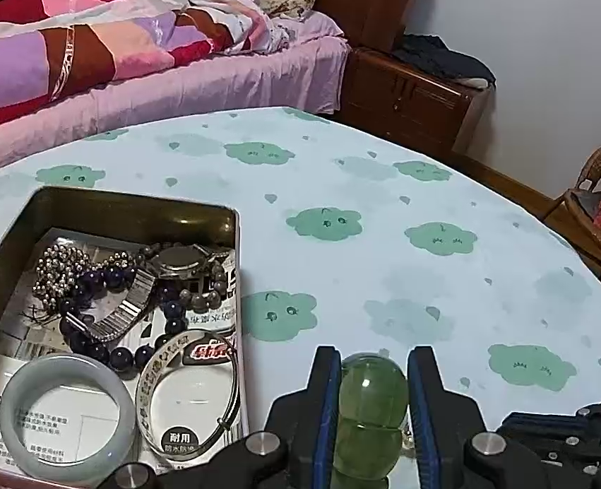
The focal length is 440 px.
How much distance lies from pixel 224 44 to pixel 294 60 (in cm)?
27.1

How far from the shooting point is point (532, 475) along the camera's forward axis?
0.201 feet

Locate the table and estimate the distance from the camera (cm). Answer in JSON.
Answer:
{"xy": [381, 213], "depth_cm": 39.1}

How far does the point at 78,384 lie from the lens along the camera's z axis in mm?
202

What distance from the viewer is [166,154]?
0.40 meters

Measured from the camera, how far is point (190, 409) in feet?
0.68

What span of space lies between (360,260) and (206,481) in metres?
0.28

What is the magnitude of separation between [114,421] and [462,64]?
174.7 cm

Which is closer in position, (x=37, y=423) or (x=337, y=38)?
(x=37, y=423)

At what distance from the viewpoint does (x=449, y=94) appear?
1449 millimetres

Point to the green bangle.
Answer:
[370,415]

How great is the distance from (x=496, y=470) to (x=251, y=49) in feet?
4.58

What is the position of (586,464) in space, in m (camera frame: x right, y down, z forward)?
(0.129, 0.105, 0.152)

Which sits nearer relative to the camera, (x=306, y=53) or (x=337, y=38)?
(x=306, y=53)

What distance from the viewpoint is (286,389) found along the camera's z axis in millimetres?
234

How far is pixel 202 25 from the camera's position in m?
1.18

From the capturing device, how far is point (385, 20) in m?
1.59

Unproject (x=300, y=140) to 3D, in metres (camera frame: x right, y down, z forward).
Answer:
(-0.002, -0.113, 0.467)

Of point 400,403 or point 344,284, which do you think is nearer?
point 400,403
